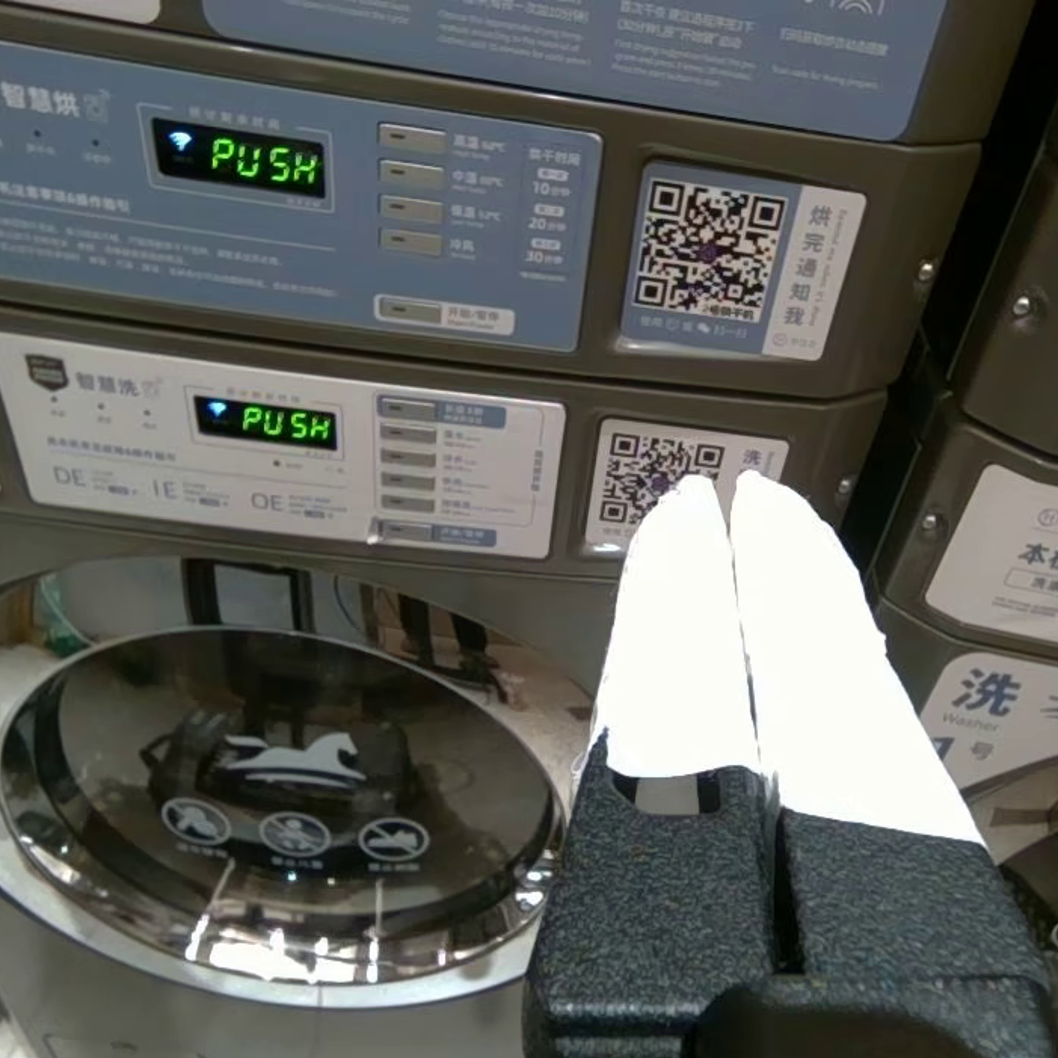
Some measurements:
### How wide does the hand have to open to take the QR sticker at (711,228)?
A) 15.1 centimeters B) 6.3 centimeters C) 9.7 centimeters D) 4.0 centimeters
B

